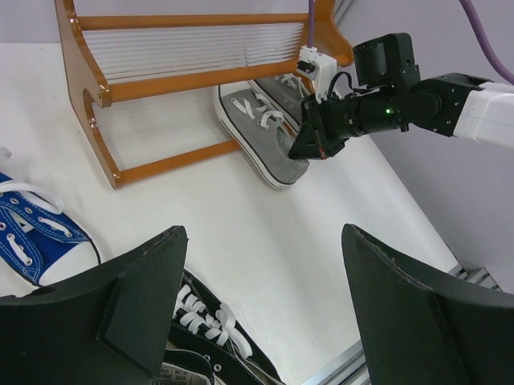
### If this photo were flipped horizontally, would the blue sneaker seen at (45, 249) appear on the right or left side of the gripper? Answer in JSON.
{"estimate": "right"}

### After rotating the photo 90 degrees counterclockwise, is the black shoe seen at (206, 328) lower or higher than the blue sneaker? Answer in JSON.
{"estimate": "higher"}

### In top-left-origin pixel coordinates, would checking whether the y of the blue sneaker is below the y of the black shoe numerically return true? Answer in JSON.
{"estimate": "yes"}

